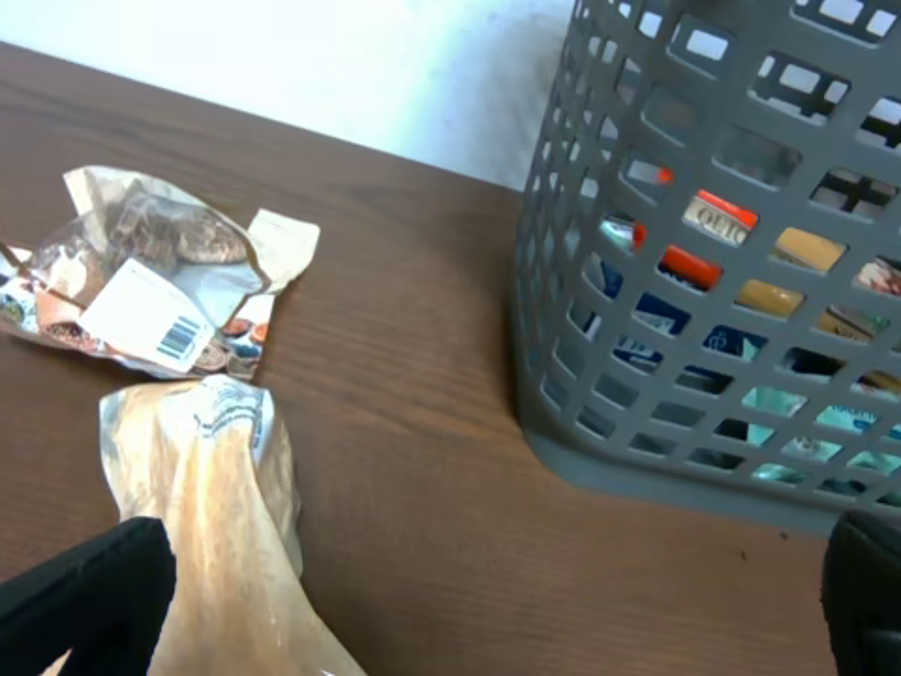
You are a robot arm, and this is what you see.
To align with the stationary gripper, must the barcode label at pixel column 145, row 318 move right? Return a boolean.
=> true
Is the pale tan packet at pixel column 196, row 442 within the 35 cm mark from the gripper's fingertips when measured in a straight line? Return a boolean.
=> true
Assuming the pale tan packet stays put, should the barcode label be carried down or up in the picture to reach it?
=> down
